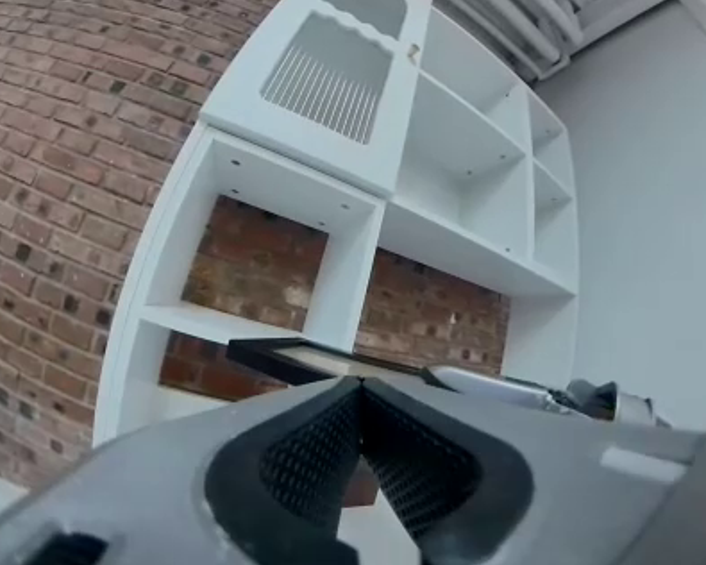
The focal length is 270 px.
distant one of the point at (159,210), the point at (270,286) - the point at (270,286)
farther from viewpoint the point at (445,4) vs the point at (419,249) - the point at (445,4)
Euclidean distance the point at (370,342) to the point at (270,286) - 11.9 inches
the point at (370,342) to the point at (159,263) depth separation - 17.3 inches
camera depth of the point at (494,176) - 27.2 inches
